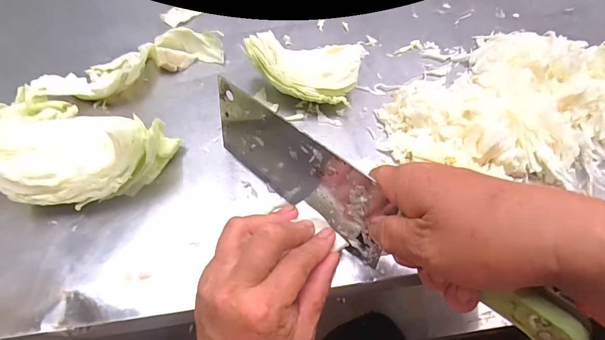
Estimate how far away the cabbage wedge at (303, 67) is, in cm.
39.6
